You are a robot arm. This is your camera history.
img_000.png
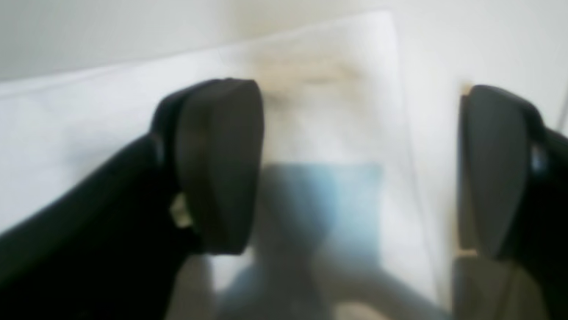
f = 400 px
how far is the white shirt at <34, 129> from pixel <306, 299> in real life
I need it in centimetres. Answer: 9.3
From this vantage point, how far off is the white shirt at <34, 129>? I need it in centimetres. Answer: 13.1
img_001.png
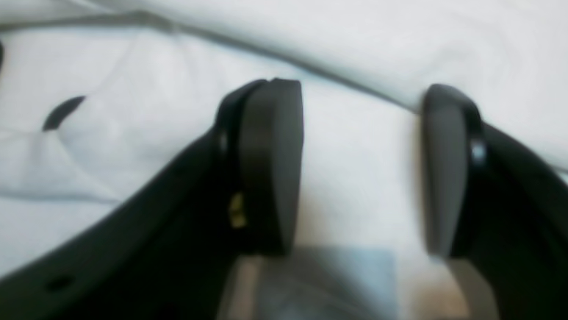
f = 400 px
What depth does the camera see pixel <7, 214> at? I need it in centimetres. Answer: 12.4
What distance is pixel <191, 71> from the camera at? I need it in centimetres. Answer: 12.1
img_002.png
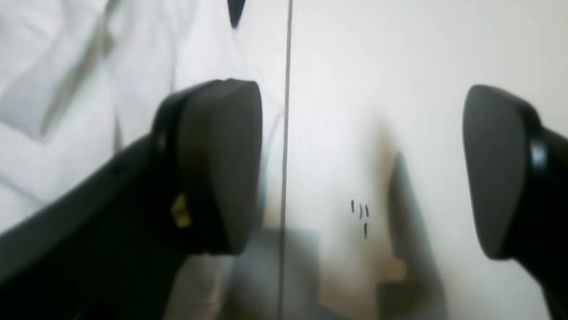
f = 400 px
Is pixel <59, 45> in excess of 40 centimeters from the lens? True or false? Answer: False.
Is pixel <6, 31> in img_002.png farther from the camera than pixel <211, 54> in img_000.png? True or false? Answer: True.
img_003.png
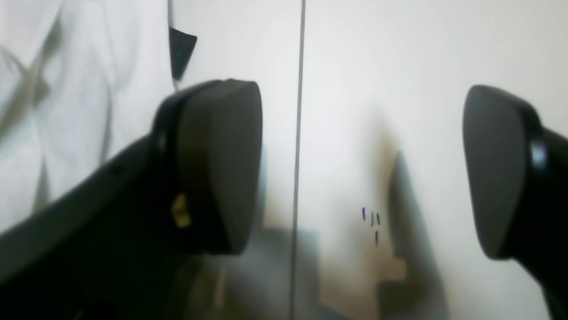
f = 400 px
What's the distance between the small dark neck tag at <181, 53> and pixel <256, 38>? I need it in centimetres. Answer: 3.0
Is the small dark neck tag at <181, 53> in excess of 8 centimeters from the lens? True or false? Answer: True.
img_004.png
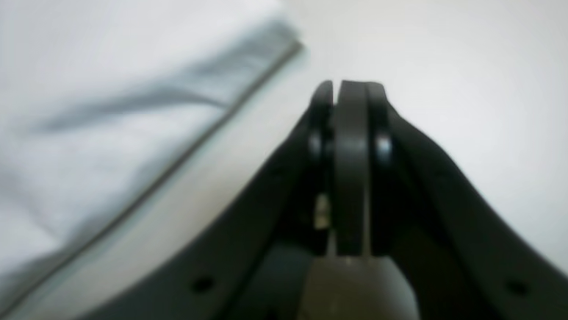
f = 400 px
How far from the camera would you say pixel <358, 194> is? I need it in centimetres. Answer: 9.3
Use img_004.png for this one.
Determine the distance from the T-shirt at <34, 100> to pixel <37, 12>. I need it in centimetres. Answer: 3.6
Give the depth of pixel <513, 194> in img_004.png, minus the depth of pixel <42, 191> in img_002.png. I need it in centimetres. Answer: -3.0
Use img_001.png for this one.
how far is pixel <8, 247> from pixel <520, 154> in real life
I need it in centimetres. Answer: 13.1
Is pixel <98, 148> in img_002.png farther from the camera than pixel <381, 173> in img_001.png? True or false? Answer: True.
